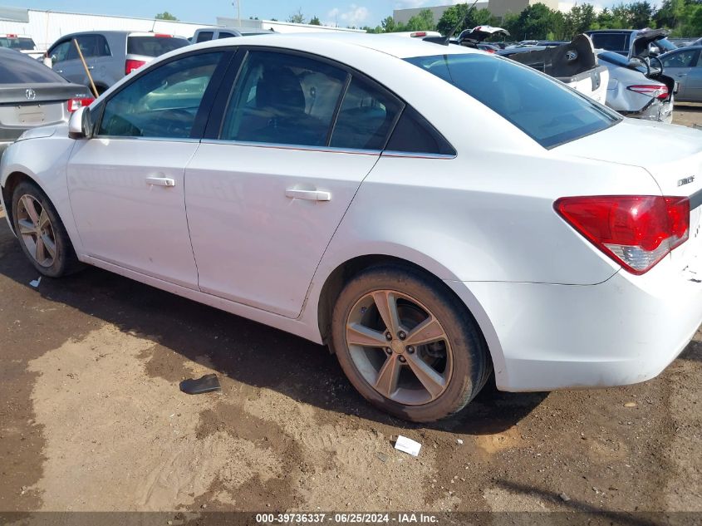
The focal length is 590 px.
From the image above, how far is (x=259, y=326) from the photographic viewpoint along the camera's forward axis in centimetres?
393

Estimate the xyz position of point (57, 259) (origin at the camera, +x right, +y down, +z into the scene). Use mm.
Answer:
(-2200, -25, 4445)

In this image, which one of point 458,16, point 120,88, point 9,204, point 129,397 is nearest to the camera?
point 129,397

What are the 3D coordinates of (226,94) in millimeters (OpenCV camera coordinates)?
(-684, -926, 3254)

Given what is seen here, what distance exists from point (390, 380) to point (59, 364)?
2.02 meters

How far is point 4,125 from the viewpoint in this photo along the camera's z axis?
5984mm

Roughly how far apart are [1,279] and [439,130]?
395cm

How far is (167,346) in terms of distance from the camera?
3.69 metres

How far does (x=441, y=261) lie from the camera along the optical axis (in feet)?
7.93

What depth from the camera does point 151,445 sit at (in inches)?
110

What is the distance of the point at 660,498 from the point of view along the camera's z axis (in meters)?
2.36

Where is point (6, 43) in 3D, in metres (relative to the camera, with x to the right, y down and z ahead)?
(-13.72, -8.73, 23.58)

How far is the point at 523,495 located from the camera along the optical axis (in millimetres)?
2416

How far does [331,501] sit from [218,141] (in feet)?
6.33

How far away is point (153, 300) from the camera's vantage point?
436cm

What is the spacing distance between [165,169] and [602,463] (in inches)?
105

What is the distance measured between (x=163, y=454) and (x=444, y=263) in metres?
1.56

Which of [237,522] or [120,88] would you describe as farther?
[120,88]

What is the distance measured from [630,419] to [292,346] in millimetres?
1910

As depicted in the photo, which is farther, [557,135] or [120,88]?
[120,88]

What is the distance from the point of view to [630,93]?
828cm

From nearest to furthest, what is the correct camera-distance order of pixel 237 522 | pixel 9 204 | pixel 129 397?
pixel 237 522, pixel 129 397, pixel 9 204

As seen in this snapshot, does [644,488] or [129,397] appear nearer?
[644,488]
